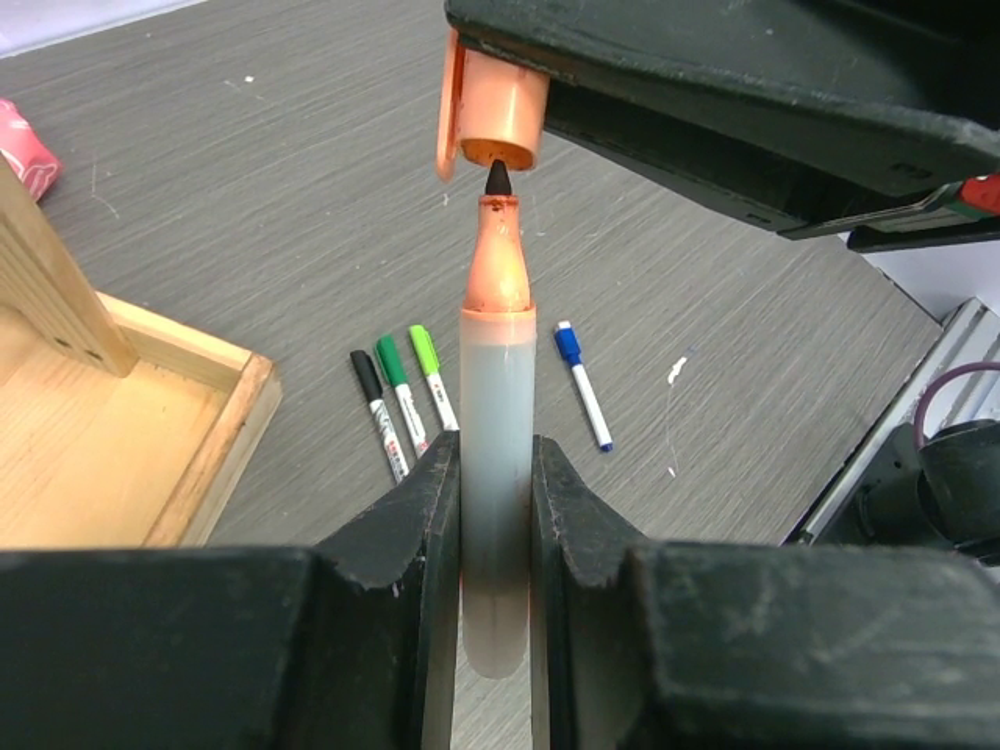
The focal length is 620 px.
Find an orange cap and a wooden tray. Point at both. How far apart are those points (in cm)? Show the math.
Orange cap: at (494, 100), depth ≈ 9.9 cm
Wooden tray: at (136, 414), depth ≈ 39.4 cm
Gap in the image plane ≈ 24.5 cm
Depth gap = 39.4 - 9.9 = 29.5 cm
Total distance = √(gap in the image plane² + depth gap²) = √(24.5² + 29.5²) = 38.3 cm
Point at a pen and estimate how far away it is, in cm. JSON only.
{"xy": [363, 363], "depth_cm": 44.1}
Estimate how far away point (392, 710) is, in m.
0.061
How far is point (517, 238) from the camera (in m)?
0.111
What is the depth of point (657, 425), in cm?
48.7
